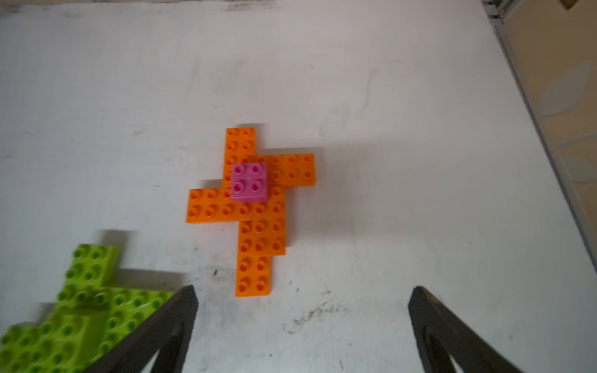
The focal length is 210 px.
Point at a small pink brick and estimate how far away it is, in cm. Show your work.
Pixel: (248, 182)
Opposite edges: (230, 182), (268, 182)
Span in the image = 268 - 230 = 38 px
Actual span ≈ 3.5 cm
Depth = focal length · actual span / span in the image = 210 · 3.5 / 38 = 19.3 cm
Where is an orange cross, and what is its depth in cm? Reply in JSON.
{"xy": [258, 226], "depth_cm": 20.3}
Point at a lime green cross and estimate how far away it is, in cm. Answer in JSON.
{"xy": [81, 310], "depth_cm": 17.9}
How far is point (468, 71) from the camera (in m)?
0.304
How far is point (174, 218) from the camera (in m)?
0.224
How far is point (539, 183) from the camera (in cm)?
25.3
